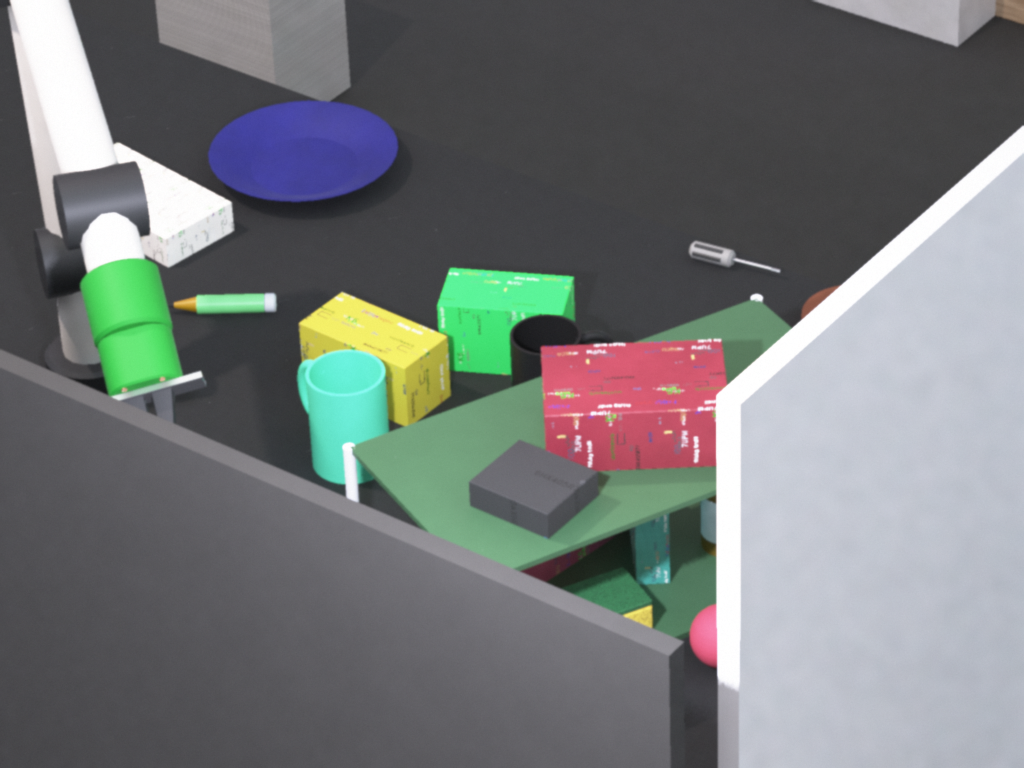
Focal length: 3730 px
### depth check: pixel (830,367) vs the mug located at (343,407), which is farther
the mug located at (343,407)

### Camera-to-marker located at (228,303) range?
374 cm

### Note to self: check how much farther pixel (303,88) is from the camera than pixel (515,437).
243 cm

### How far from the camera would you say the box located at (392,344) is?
357 cm

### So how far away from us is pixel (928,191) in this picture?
555 cm

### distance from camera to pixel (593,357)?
330 cm

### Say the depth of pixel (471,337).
363 cm

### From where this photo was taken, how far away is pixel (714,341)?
331 cm

